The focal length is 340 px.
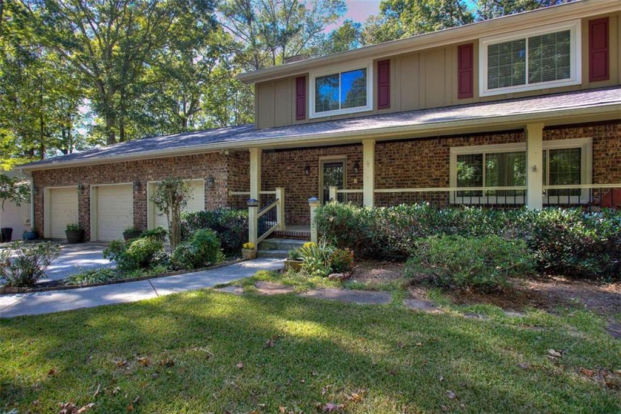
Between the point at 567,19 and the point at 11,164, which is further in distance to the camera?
the point at 11,164

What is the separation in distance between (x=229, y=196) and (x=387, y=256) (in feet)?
15.6

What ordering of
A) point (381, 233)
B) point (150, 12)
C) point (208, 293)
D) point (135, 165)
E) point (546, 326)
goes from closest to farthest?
point (546, 326) < point (208, 293) < point (381, 233) < point (135, 165) < point (150, 12)

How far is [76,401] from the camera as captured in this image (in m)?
2.34

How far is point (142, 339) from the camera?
330 cm

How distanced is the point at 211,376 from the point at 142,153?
9144 millimetres

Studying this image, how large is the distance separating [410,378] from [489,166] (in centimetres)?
770

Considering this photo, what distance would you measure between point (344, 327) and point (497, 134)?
290 inches

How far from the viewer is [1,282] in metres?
5.51

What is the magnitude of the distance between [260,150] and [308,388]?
24.0ft

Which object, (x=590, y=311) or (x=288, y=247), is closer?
(x=590, y=311)

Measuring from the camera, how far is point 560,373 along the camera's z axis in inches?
103

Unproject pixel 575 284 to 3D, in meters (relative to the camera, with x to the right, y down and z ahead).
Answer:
(4.08, 1.19, 5.18)

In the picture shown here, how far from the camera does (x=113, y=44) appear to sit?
19.5 meters

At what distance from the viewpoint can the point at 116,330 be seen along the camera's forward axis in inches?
139

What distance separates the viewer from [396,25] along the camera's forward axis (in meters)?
18.8

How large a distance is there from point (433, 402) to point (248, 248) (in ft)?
20.0

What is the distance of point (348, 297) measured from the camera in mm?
4660

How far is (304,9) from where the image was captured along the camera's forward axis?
22859mm

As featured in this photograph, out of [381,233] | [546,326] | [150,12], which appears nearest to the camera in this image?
[546,326]

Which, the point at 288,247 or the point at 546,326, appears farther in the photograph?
the point at 288,247

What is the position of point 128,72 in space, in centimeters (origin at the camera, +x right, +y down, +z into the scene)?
(-1055, -782, 1955)

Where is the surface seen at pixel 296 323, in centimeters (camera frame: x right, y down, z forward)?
(-15, 127, 366)
